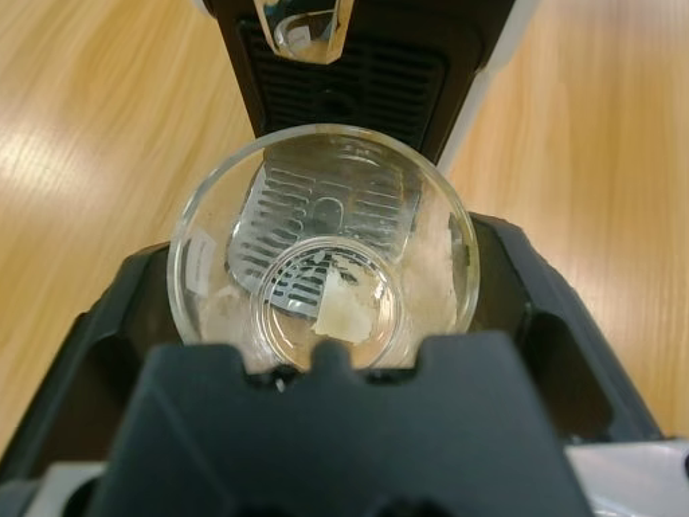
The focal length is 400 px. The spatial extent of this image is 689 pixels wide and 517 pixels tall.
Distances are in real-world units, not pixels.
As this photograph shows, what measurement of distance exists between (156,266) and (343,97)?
0.296 ft

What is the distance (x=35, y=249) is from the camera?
8.62 inches

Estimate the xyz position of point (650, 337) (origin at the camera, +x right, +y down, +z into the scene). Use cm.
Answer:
(15.7, 4.1, 21.1)

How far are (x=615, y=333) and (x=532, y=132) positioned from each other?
0.413 ft

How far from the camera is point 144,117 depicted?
0.251 metres

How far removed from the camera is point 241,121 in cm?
25.2

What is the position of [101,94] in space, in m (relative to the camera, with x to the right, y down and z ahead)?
(-0.161, -0.109, 0.257)

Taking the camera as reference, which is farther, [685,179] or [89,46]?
[89,46]

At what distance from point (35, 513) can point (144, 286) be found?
0.053m

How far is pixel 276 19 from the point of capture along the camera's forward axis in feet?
0.270

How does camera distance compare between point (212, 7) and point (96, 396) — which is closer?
point (96, 396)

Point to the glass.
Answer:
(329, 301)

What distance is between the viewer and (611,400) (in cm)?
6.5

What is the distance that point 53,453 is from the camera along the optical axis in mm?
61

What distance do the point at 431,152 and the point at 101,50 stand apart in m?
0.252

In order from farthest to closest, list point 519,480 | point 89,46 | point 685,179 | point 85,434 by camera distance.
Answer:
point 89,46, point 685,179, point 85,434, point 519,480

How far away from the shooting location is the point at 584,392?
0.235 ft

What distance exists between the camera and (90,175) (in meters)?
0.236
